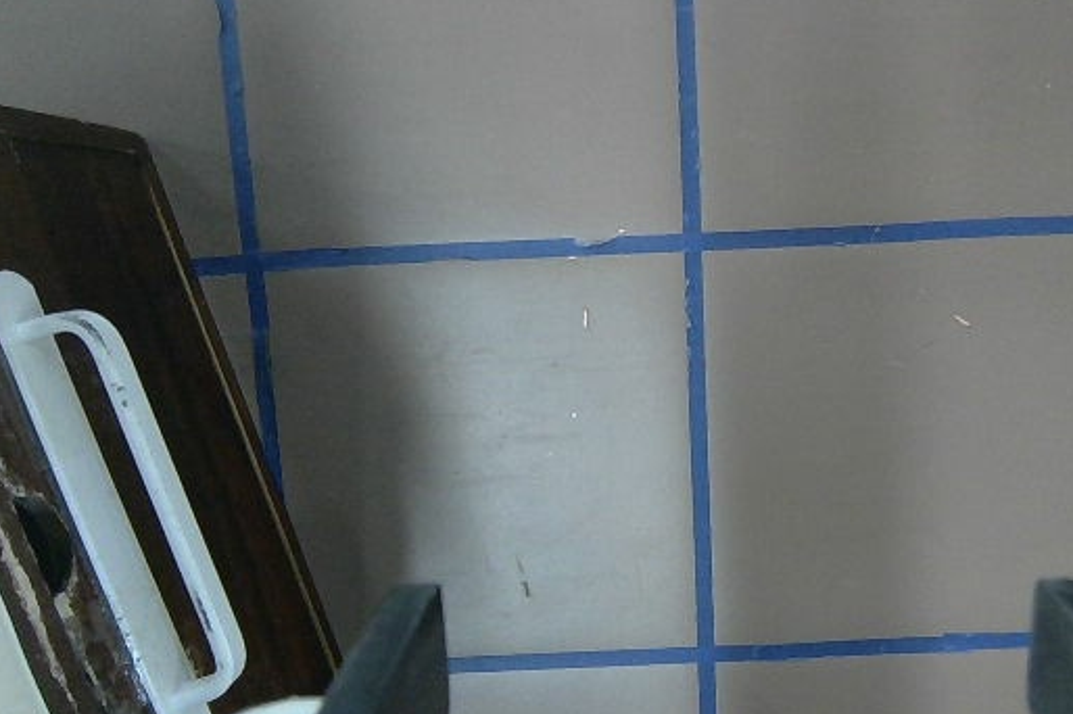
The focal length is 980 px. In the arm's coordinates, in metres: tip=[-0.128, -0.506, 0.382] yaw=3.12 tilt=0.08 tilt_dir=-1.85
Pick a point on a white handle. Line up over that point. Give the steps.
White handle: pixel (178, 696)
Where the gripper would land: (689, 350)
Gap right in the image ≈ -0.206 m
Gap up in the image ≈ -0.116 m
Image right, in the arm's axes = (cos(yaw), sin(yaw)) = (cos(3.12), sin(3.12)) = (-1.000, 0.022)
Image up, in the arm's axes = (-sin(yaw), cos(yaw)) = (-0.022, -1.000)
Move = gap right * image right + gap up * image up = -0.206 * (-1.000, 0.022) + (-0.116) * (-0.022, -1.000) = (0.209, 0.111) m
Target = tip + move = (-0.128, -0.506) + (0.209, 0.111) = (0.081, -0.395) m
Length of the move = sqrt(0.209^2 + 0.111^2) = 0.237 m
Lined up already (within 0.02 m)? 0.237 >= 0.02, so no
